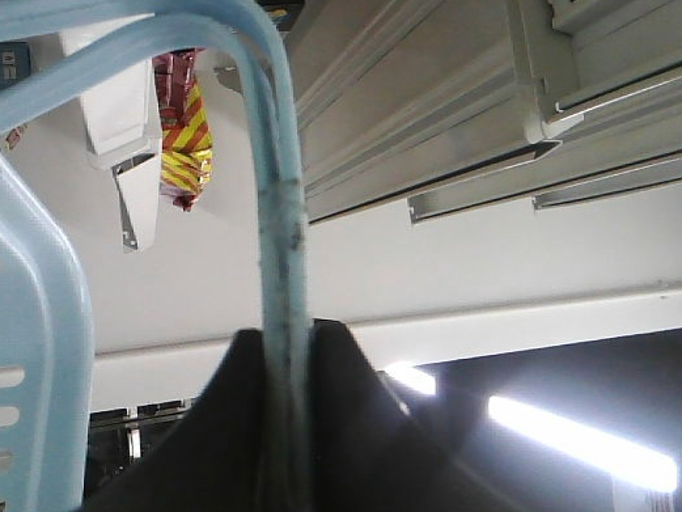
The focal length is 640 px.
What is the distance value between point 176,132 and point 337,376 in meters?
0.552

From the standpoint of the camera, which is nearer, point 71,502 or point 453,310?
point 71,502

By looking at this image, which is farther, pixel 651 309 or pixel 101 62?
pixel 651 309

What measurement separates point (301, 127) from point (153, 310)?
0.482 metres

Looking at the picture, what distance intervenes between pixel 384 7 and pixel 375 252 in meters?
0.753

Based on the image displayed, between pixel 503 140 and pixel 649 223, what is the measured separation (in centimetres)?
126.2

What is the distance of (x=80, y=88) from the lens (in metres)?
0.174

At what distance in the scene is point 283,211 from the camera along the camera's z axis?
107mm

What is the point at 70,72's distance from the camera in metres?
0.166

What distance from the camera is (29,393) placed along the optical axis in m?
0.264

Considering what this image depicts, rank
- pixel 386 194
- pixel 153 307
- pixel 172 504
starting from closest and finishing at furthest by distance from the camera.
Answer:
pixel 172 504
pixel 386 194
pixel 153 307

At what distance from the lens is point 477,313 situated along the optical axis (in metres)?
1.489

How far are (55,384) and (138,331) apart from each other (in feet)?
3.369

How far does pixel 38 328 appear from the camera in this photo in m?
0.264

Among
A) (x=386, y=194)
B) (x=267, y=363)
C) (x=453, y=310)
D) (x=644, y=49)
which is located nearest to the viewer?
(x=267, y=363)

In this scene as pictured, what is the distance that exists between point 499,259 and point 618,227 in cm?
33.1

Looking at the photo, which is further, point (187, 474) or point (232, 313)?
point (232, 313)

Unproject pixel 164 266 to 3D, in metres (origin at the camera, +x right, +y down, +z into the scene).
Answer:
(-0.347, 0.021, 1.256)

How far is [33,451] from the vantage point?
10.12 inches

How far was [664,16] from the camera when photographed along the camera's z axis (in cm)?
38.9

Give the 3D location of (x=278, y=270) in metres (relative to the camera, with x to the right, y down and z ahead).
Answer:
(-0.010, 0.002, 0.105)

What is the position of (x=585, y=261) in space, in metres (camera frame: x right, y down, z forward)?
(0.577, 0.009, 1.577)

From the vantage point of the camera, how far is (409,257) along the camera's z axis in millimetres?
1412
